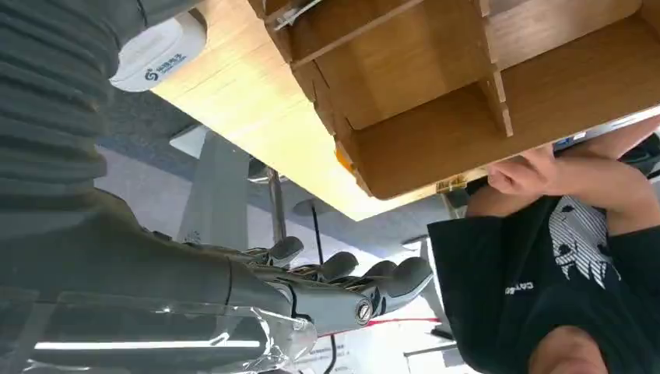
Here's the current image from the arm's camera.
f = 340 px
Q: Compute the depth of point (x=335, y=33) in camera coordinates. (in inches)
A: 7.2 inches
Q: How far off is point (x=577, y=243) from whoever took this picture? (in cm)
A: 65.4 centimeters
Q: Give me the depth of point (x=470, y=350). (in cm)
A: 69.8 centimeters
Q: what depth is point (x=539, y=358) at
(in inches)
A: 23.5 inches
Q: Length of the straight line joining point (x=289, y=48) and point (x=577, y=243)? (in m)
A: 0.713 meters
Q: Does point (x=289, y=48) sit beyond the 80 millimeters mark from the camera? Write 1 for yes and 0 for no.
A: 1
